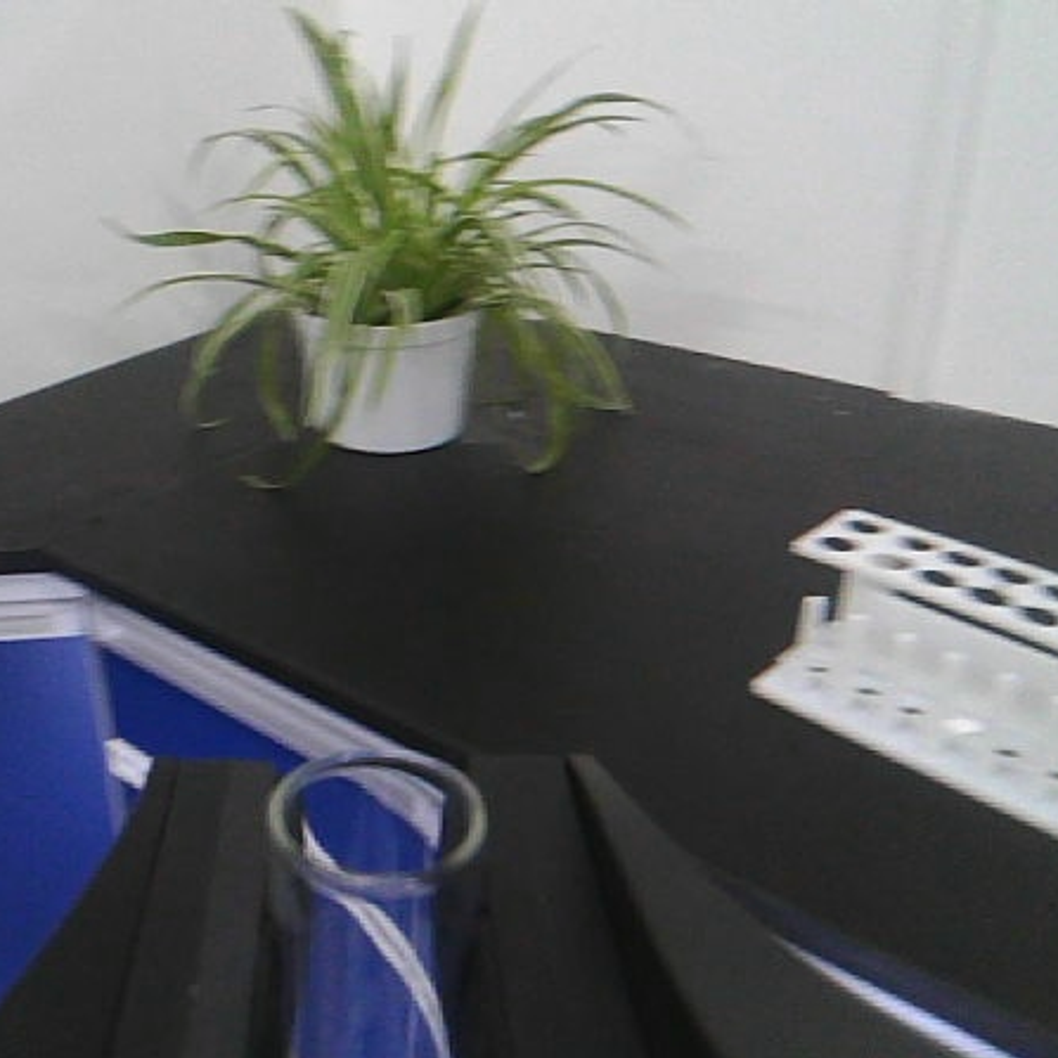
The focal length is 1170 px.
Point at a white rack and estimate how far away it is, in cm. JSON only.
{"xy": [964, 661], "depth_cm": 67.9}
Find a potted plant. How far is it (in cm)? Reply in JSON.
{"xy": [396, 247], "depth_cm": 95.3}
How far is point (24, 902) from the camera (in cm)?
114.4
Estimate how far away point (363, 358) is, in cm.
100.8
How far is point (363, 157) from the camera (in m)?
1.029
